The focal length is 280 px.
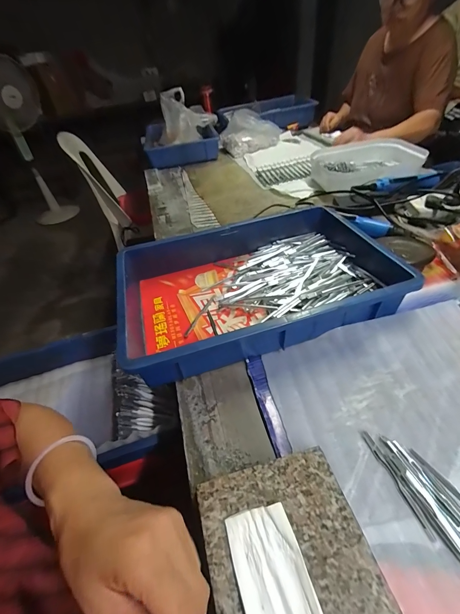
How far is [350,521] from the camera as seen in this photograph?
9.83 inches

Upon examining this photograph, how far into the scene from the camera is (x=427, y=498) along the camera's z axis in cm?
27.2

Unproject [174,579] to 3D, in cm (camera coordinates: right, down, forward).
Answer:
(-3.3, 16.2, 16.9)

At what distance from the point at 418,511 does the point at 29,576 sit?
356 millimetres

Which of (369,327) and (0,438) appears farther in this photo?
(369,327)

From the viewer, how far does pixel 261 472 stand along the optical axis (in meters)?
0.283

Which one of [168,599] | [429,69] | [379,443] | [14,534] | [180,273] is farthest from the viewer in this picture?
[429,69]

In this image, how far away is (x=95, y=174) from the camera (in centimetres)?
148.6

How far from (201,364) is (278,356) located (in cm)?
11.5

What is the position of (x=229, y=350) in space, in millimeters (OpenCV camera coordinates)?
(0, 59, 381)

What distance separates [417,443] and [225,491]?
0.729 ft

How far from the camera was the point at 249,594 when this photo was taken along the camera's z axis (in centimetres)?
22.1

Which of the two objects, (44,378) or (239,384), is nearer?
(239,384)

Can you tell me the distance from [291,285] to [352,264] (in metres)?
0.124

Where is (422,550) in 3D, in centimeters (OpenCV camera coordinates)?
(17.1, 21.6, 25.2)

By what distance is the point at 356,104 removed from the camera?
117.6 centimetres

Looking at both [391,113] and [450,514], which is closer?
[450,514]

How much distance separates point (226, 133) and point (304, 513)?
1296mm

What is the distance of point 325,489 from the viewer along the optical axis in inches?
10.58

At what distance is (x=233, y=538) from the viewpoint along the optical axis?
0.245 metres

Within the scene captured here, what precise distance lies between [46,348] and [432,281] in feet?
2.570

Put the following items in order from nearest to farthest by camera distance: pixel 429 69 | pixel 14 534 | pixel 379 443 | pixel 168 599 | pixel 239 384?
pixel 168 599
pixel 14 534
pixel 379 443
pixel 239 384
pixel 429 69

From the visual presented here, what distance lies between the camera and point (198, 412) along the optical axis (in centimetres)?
36.9
